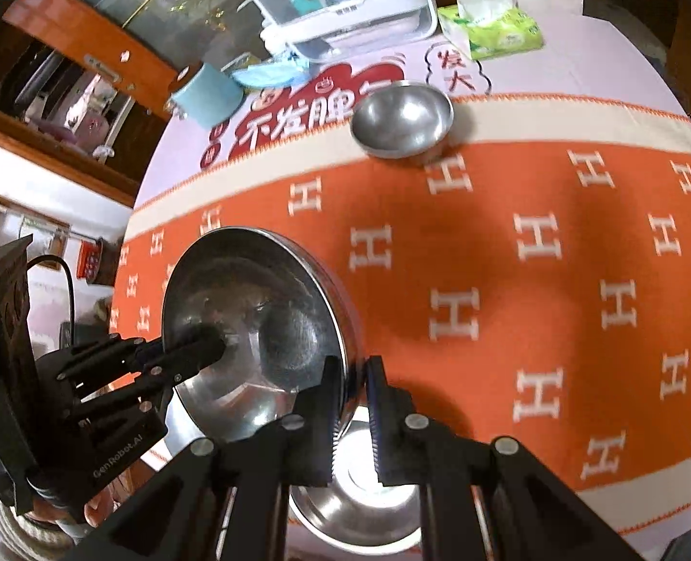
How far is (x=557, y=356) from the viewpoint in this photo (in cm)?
20.6

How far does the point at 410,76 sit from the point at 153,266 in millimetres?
538

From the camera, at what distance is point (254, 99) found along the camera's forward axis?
474mm

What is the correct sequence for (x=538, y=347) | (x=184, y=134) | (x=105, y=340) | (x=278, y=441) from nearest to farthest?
1. (x=278, y=441)
2. (x=105, y=340)
3. (x=538, y=347)
4. (x=184, y=134)

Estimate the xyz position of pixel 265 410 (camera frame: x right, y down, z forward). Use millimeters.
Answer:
(-46, 74, 152)

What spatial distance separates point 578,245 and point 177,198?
623 mm

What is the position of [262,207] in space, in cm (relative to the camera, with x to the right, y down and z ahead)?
(-11.1, -9.8, 37.9)

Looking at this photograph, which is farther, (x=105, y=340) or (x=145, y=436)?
(x=105, y=340)

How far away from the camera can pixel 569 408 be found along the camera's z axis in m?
0.189

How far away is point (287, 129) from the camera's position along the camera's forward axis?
40.6 centimetres

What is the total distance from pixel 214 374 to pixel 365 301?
0.554 ft

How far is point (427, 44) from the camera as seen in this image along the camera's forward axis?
1.136 feet

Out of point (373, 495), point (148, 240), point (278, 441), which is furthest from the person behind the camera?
point (148, 240)

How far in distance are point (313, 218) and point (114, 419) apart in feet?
0.953

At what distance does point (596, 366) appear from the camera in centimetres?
18.6

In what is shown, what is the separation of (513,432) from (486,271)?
0.497ft

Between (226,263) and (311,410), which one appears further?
(226,263)

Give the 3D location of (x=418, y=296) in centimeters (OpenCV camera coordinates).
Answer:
(6.9, 1.5, 27.1)

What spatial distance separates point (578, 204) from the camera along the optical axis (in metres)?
0.221

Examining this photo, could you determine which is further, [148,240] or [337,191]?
[148,240]

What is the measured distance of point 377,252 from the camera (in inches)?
11.74

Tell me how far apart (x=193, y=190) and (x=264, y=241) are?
1.422ft

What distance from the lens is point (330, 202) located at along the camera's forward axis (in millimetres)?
336
